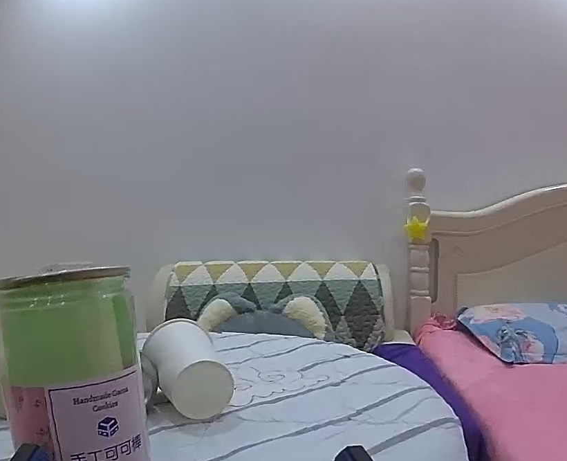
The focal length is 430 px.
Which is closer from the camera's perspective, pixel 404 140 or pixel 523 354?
pixel 523 354

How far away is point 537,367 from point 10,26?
2.35 metres

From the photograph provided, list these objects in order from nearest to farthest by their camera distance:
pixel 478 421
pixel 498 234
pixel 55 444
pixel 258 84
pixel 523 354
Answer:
pixel 55 444
pixel 478 421
pixel 523 354
pixel 498 234
pixel 258 84

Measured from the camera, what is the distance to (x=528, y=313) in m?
1.15

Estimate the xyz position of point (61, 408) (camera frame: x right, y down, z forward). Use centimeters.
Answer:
(-8.4, 6.5, 13.5)

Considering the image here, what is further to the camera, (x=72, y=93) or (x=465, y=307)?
(x=72, y=93)

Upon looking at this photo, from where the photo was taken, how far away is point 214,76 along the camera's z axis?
1446mm

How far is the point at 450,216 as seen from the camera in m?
1.33

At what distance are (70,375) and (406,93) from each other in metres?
1.45

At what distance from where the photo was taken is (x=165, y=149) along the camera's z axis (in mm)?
1463

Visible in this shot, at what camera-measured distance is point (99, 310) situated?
15.5 cm

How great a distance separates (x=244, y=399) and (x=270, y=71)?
4.221 ft

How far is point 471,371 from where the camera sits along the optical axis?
88.3cm

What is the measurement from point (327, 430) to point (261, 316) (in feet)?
2.75

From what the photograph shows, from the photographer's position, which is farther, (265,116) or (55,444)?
(265,116)

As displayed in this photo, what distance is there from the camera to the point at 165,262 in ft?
4.81

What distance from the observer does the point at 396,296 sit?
4.526ft

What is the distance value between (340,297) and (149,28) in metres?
1.20

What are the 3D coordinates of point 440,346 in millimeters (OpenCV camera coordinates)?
(450, 294, 1109)

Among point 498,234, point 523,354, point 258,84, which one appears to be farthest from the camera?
point 258,84

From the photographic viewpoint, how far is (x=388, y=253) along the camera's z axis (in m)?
1.39

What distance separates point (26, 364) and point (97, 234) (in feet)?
4.85

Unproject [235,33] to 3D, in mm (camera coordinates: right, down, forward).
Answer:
(-134, -727, 1440)
